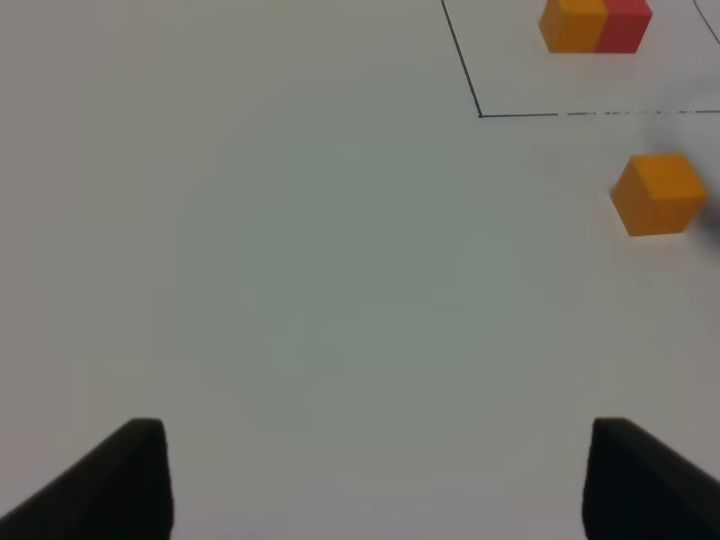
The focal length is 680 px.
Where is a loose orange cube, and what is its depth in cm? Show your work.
Pixel: (660, 196)
Edges: (611, 197), (705, 191)
Apparent size = sqrt((705 - 611)^2 + (197 - 191)^2) = 94 px
Real size ≈ 5.1 cm
Distance from the camera = focal length * real size / apparent size = 680 * 5.1 / 94 = 36.9 cm
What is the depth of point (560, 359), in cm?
32.9
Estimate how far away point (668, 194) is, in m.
0.369
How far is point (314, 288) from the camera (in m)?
0.351
